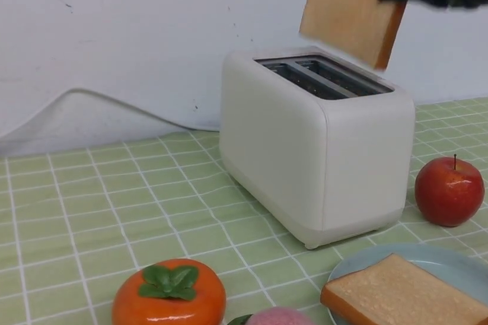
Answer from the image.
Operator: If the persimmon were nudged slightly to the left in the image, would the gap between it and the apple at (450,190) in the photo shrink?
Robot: no
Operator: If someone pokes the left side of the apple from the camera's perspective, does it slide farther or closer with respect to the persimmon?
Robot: farther
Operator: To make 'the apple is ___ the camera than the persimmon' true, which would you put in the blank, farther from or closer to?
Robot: farther from
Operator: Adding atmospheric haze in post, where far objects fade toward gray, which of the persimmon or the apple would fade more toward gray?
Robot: the apple
